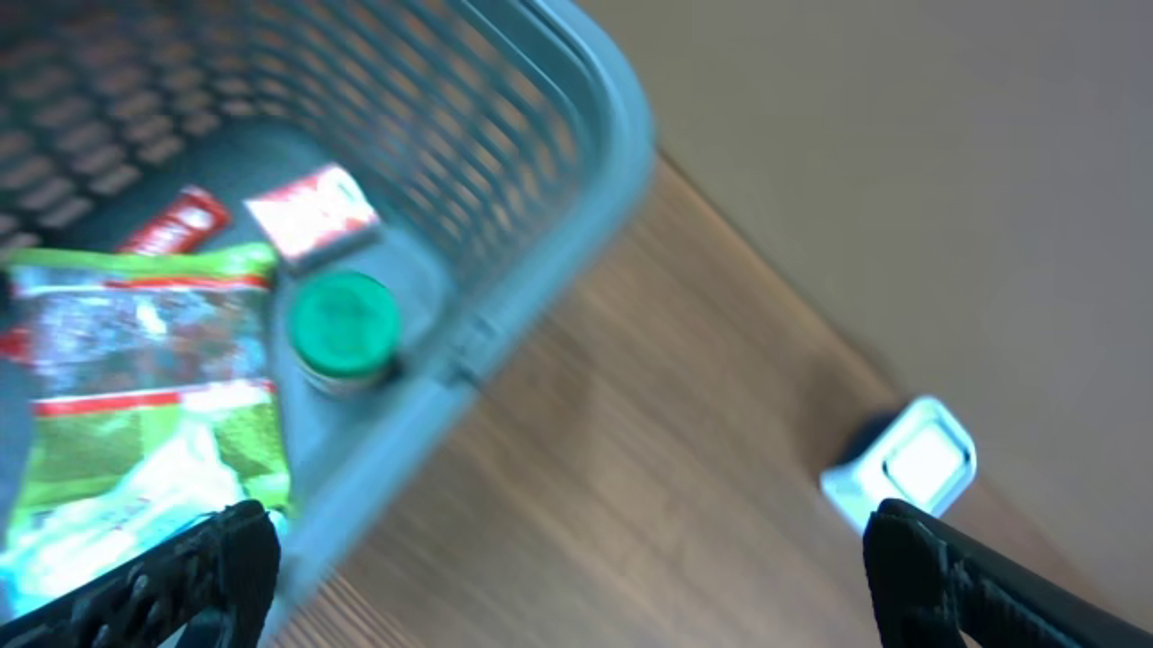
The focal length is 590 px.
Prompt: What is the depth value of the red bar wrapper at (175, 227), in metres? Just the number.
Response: 0.405

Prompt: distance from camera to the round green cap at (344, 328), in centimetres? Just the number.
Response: 35.9

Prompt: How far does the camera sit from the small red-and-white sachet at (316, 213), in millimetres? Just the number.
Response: 436

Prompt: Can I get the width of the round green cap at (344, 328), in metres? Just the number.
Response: 0.065

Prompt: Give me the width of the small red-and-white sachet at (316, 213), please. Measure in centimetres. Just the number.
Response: 7.4

